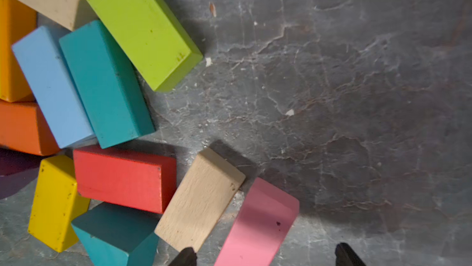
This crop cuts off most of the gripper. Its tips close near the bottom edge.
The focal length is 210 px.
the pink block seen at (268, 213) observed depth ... 11 cm
